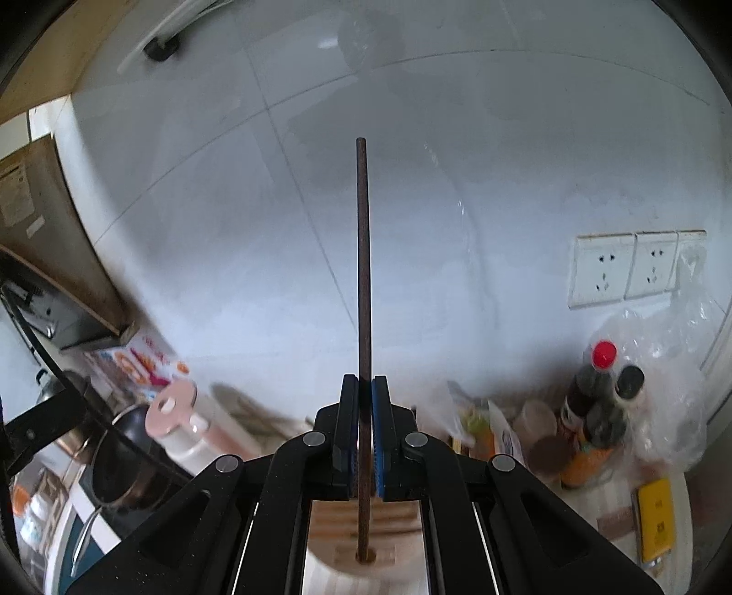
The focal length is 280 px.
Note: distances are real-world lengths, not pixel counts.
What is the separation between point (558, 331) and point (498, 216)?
0.580 ft

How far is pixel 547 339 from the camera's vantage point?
12.12 inches

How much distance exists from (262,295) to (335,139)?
0.673 feet

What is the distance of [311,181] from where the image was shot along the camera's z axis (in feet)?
0.787

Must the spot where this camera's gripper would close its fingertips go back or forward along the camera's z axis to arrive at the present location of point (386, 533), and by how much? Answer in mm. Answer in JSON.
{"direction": "forward", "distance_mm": 63}

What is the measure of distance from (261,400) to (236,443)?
13.7 cm

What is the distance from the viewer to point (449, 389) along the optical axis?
356 millimetres

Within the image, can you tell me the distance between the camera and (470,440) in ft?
0.978

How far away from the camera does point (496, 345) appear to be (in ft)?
1.072

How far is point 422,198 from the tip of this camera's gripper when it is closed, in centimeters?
18.1

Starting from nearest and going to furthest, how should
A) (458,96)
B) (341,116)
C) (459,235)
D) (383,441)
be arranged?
(383,441) → (458,96) → (341,116) → (459,235)

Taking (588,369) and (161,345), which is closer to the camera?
(588,369)

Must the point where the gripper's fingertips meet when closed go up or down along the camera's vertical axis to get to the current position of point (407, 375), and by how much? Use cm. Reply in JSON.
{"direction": "down", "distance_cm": 5.1}

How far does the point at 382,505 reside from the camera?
0.217 meters

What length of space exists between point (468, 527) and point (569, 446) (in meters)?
0.353

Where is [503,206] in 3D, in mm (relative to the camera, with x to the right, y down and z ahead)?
(125, -96, 225)

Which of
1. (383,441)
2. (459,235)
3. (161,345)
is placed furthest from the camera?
(161,345)

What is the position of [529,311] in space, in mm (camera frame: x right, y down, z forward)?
(187, 0, 289)

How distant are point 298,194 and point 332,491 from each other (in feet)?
0.825

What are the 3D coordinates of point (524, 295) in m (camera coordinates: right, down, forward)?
(0.174, -0.017, 0.278)

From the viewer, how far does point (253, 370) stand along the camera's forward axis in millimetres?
440

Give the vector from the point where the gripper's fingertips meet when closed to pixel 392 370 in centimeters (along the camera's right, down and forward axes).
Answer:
(3.4, 4.5, 25.3)

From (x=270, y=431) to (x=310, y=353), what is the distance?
0.962 ft

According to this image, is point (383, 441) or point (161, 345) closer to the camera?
point (383, 441)

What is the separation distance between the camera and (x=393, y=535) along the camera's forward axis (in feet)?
0.621

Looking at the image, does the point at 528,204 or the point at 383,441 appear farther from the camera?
the point at 528,204

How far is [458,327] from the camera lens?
319 millimetres
